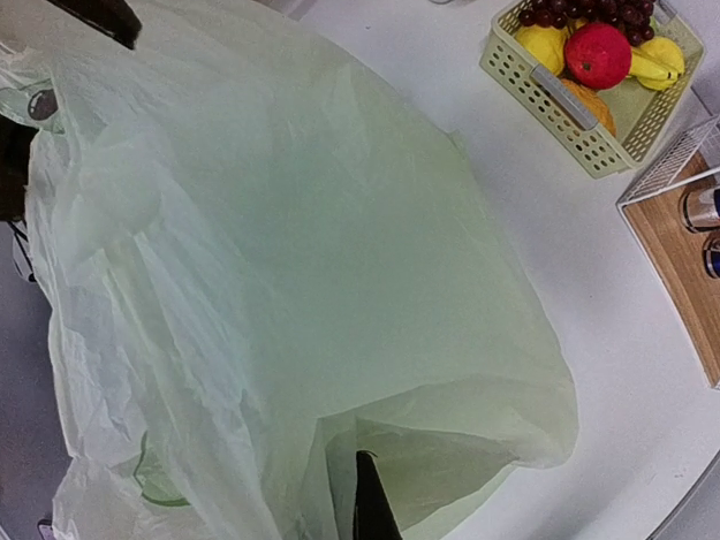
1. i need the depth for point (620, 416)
0.378 m.
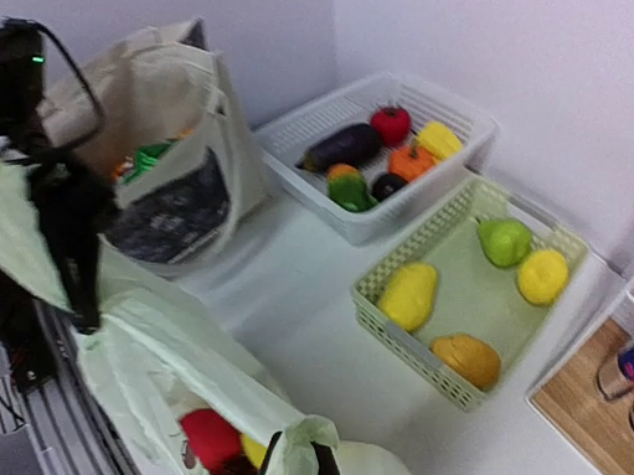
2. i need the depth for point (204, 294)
0.592 m.
